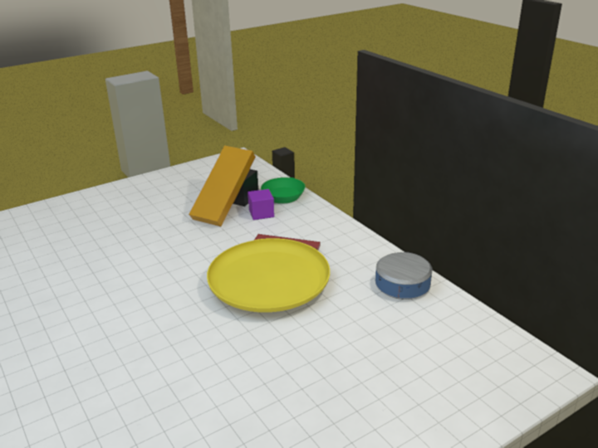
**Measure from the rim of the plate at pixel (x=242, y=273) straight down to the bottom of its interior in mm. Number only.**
17

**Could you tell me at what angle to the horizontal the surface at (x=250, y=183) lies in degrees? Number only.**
90

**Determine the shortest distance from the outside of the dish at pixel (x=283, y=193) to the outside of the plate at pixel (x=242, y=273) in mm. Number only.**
153

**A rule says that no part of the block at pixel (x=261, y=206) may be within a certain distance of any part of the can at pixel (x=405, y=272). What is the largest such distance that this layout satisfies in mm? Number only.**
258

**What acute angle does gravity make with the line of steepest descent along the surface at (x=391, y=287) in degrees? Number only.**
0

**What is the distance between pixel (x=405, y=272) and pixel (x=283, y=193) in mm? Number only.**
379

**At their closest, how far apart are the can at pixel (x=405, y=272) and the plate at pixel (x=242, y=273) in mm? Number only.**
70

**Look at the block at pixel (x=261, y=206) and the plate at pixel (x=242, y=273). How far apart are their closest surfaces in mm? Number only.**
104

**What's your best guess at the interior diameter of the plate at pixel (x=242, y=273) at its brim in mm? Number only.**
187

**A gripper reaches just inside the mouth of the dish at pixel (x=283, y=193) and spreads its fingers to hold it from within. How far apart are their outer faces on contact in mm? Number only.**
85

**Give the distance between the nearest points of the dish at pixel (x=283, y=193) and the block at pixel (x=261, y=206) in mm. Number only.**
9

